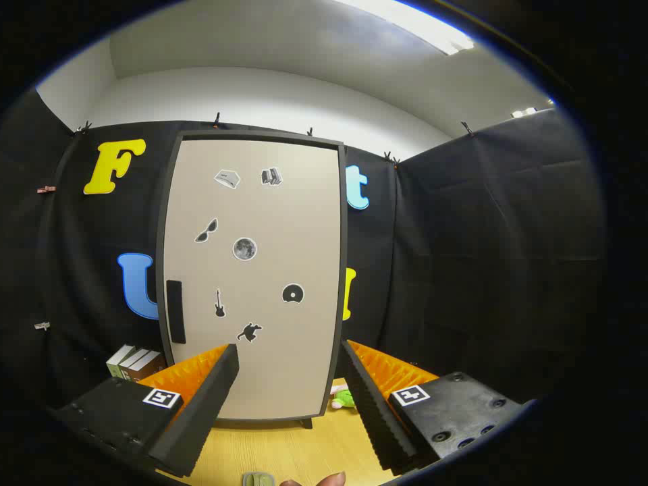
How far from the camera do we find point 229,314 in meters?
0.373

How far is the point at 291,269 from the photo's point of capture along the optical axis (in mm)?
423

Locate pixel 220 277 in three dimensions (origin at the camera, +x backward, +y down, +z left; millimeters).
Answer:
(-373, 74, 190)

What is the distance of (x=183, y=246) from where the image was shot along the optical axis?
1.155 ft

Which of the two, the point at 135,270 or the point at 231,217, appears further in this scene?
the point at 135,270

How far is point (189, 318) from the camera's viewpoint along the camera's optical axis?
342 mm

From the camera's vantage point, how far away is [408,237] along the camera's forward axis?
3.596 ft

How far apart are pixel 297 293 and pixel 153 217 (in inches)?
28.79

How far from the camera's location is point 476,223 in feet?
2.300

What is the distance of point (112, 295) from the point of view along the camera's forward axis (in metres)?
0.582

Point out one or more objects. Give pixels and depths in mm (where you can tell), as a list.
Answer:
- tall beige cabinet [256,270]: 399 mm
- black vertical handle [175,311]: 325 mm
- wooden table [283,449]

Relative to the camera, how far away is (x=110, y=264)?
595 mm

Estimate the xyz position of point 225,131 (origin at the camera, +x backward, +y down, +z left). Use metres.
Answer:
(-0.389, -0.283, 0.200)

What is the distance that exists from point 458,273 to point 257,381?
0.809 m

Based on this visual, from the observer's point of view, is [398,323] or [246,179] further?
[398,323]

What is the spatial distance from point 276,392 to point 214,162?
0.597m

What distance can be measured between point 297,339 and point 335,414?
1.505 ft

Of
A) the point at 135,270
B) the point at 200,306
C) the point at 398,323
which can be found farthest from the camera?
the point at 398,323
